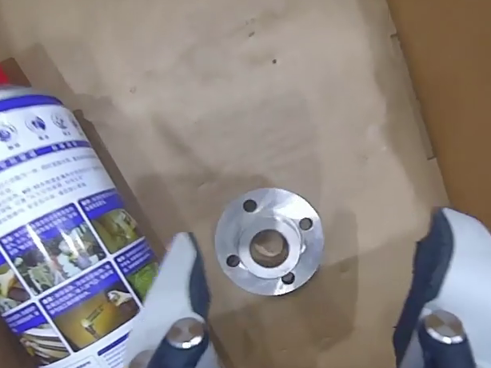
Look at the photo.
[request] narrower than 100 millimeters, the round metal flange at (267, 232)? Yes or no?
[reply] yes
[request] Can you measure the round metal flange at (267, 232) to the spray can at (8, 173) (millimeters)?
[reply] ~111 millimeters
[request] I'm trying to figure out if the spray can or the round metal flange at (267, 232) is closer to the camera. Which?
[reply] the spray can
